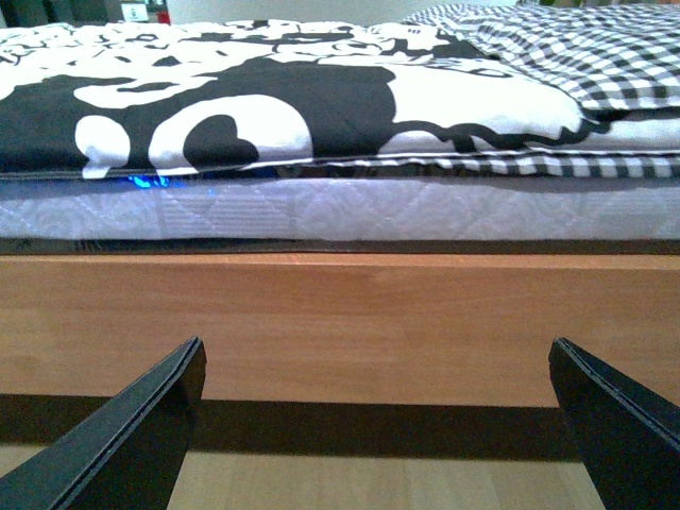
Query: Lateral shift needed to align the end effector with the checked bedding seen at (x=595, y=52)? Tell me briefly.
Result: For the checked bedding seen at (x=595, y=52): 230 mm to the right.
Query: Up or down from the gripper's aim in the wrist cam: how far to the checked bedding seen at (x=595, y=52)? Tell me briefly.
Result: Just 41 mm up.
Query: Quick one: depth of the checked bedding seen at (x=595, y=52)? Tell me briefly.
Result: Roughly 392 mm.
